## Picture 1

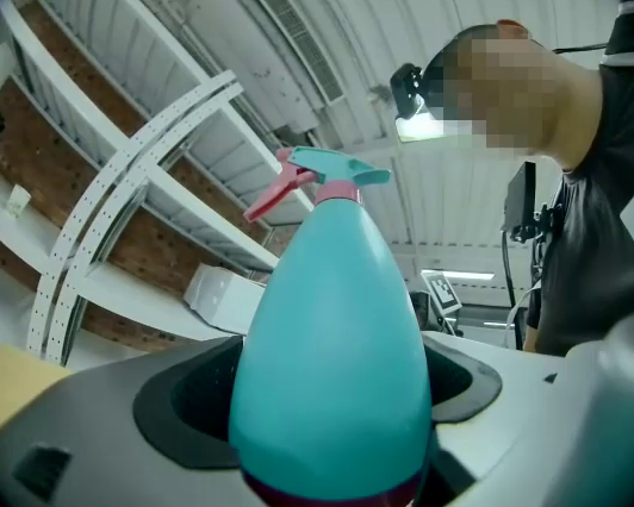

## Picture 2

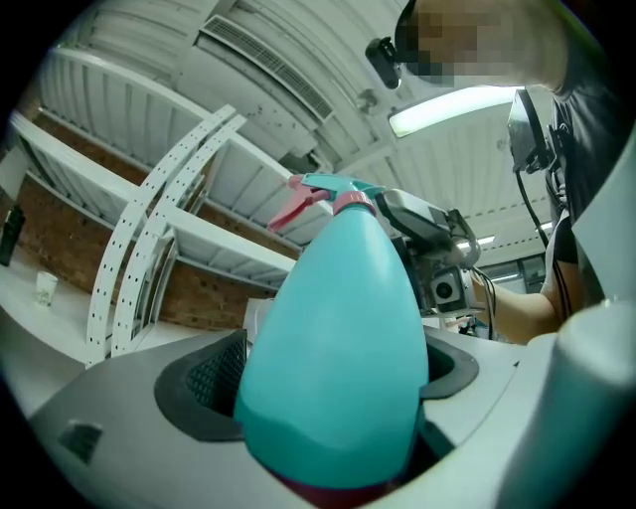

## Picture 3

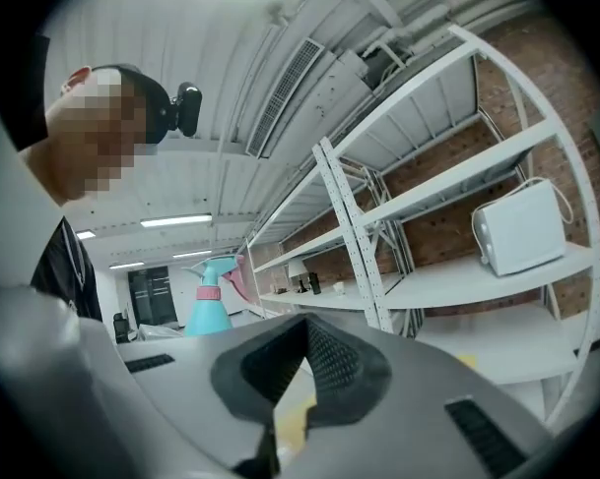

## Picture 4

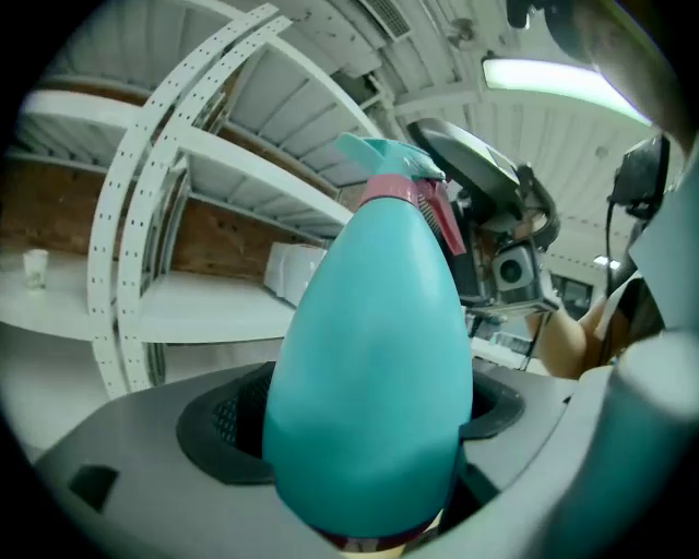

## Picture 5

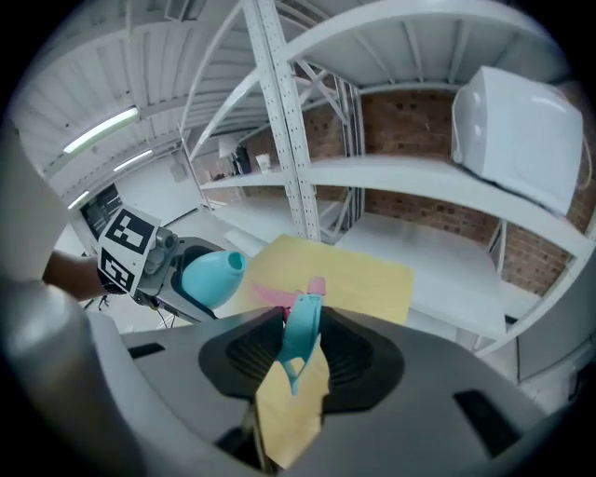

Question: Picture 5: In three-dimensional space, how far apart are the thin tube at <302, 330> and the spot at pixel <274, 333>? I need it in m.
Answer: approximately 0.02 m

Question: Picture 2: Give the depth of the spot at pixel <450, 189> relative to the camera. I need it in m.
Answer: approximately 1.64 m

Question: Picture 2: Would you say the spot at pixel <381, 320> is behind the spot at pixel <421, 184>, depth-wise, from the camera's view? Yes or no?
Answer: no

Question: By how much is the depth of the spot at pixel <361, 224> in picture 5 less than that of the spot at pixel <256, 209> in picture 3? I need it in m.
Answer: 2.79 m

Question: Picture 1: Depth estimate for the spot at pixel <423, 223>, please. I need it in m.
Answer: approximately 2.31 m

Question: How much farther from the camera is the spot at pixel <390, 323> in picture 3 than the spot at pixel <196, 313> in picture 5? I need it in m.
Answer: 0.48 m

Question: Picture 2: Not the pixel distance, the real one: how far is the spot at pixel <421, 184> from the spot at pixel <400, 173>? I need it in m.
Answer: approximately 0.37 m

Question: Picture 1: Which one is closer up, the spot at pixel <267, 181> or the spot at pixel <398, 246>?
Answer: the spot at pixel <267, 181>

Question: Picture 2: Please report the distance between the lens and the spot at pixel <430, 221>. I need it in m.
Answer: approximately 0.11 m

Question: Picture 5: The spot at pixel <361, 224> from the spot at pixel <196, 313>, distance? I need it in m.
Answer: approximately 0.95 m

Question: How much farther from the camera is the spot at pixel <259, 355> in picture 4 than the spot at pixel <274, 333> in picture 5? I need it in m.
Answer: 0.80 m

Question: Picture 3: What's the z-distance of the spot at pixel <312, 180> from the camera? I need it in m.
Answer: approximately 0.98 m

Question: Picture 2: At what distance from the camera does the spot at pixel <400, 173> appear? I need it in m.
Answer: approximately 1.64 m

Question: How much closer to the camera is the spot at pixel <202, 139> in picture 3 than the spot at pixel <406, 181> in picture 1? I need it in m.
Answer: 0.43 m

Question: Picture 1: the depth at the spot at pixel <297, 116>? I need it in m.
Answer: approximately 1.25 m

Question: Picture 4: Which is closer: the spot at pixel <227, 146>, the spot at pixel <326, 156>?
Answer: the spot at pixel <227, 146>

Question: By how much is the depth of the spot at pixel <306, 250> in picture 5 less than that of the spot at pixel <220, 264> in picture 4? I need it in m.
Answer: 0.22 m

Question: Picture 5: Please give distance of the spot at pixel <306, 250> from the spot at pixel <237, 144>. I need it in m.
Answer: approximately 1.20 m

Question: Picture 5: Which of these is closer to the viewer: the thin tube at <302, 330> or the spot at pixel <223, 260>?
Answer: the thin tube at <302, 330>

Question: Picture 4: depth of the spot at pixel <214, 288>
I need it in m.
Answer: approximately 0.58 m

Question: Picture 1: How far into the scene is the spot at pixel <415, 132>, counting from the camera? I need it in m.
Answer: approximately 1.01 m

